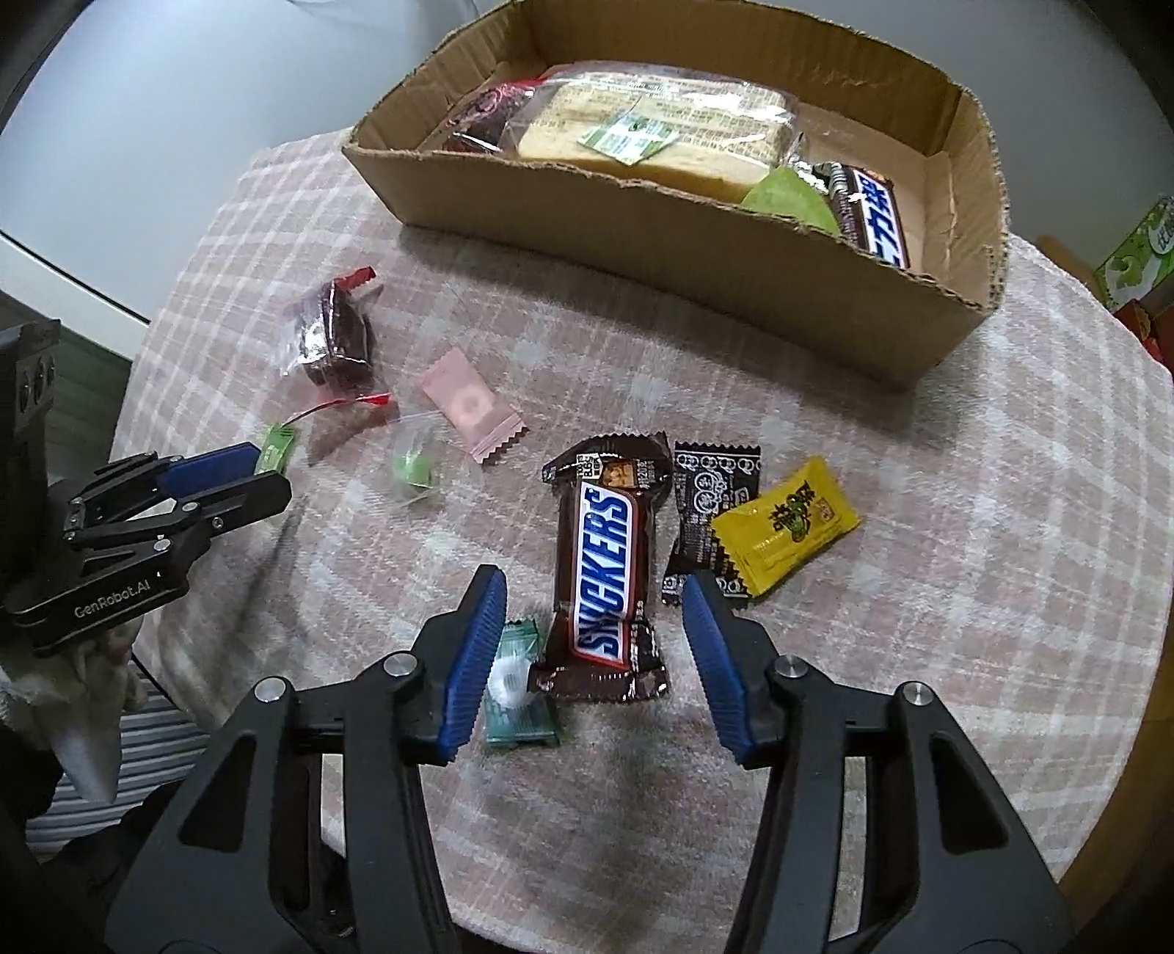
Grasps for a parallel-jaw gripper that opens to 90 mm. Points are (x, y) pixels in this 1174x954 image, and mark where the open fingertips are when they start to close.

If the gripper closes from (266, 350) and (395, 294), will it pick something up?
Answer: Yes

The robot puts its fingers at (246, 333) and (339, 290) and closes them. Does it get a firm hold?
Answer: No

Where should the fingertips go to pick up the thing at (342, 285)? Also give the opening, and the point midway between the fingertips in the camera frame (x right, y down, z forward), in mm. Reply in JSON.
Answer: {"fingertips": [[272, 366], [383, 322]], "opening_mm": 76, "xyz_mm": [-128, -57, 186]}

